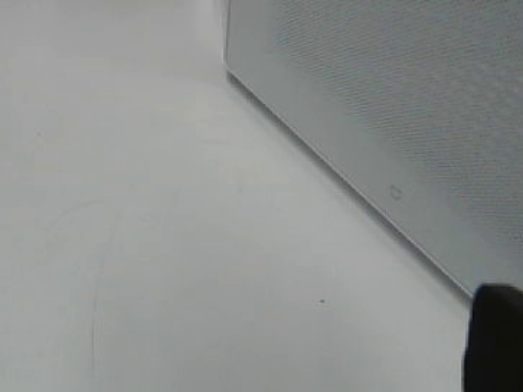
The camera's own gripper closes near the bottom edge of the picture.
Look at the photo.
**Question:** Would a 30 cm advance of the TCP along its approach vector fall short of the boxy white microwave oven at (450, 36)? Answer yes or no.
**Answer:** No

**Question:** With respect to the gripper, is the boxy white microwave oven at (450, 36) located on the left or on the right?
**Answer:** Right

